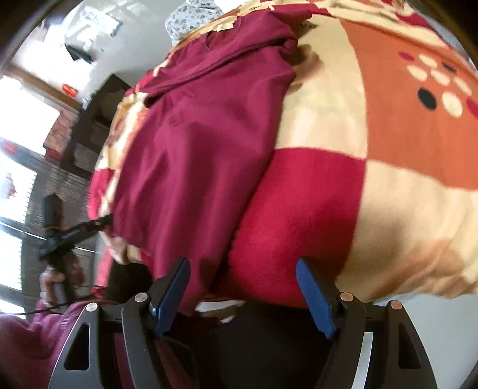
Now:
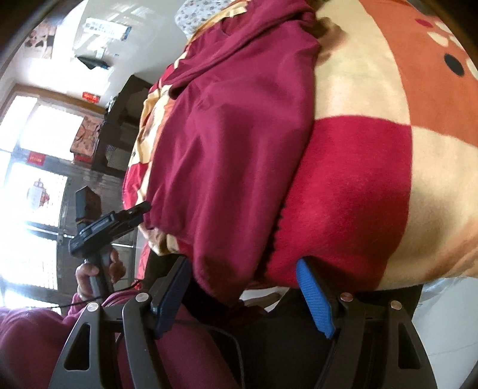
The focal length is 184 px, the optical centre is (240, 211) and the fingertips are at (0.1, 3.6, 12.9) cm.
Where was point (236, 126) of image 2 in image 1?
[202, 146]
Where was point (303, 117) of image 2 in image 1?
[264, 145]
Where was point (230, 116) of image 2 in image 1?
[197, 135]
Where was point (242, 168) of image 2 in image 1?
[203, 189]
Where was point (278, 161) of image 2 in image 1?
[236, 186]
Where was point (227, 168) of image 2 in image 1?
[190, 187]
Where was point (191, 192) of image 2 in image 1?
[154, 206]
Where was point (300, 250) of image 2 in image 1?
[250, 269]
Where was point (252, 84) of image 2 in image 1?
[223, 106]
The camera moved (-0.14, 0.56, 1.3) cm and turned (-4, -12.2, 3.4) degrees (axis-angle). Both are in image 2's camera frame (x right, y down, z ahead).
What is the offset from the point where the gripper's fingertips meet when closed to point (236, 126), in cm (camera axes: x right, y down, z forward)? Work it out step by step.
Same point in image 1: (202, 146)
Lens distortion: small
Corrected for the turn = (202, 146) rotated by (4, 12.2, -3.4) degrees = (237, 134)
Shift in y = 134 - 126 = 8 px, too small to triangulate
Depth ≈ 17.1 cm
Right of the camera ≈ -0.4 cm
Down from the camera ≈ -8.5 cm
Offset = (right, down, depth) - fingertips = (-0.4, -8.5, 17.1) - (0.1, 3.6, 12.9) = (-0.5, -12.1, 4.2) cm
Between the fingers? no
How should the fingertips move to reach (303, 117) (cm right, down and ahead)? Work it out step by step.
Same point in image 1: (264, 145)
Lens distortion: too large to triangulate
Depth ≈ 12.6 cm
Right of the camera ≈ 5.0 cm
Down from the camera ≈ -7.4 cm
Offset = (right, down, depth) - fingertips = (5.0, -7.4, 12.6) - (0.1, 3.6, 12.9) = (4.9, -11.0, -0.3) cm
Between the fingers? no
